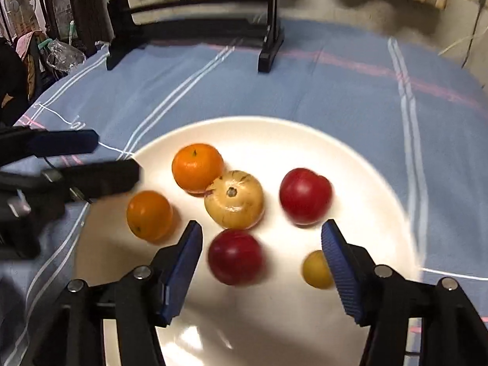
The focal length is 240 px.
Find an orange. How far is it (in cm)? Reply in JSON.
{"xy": [149, 215], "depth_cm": 15.7}
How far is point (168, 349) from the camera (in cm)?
12.3
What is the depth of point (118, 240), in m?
0.169
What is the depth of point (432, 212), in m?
0.181
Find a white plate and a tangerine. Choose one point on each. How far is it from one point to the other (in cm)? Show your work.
White plate: at (344, 175), depth ≈ 19.4 cm
Tangerine: at (196, 167), depth ≈ 18.6 cm
Offset across the image ≈ 12.1 cm
Depth offset = 19.4 − 18.6 = 0.8 cm
Straight-line distance = √(offset across the image² + depth offset²) = √(12.1² + 0.8²) = 12.1 cm
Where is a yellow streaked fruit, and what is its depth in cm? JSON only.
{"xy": [234, 198], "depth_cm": 16.9}
